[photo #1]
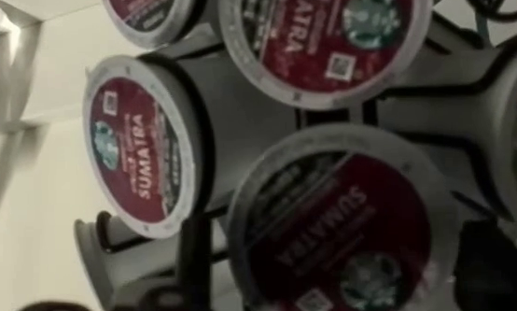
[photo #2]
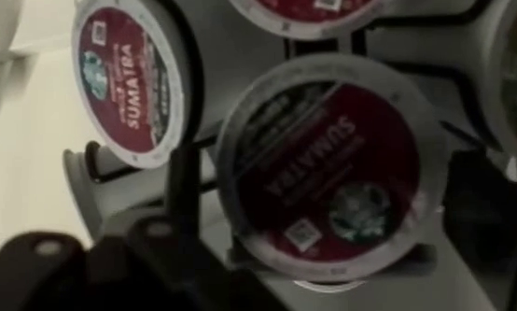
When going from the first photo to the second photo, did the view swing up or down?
Down.

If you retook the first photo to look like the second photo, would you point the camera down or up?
Down.

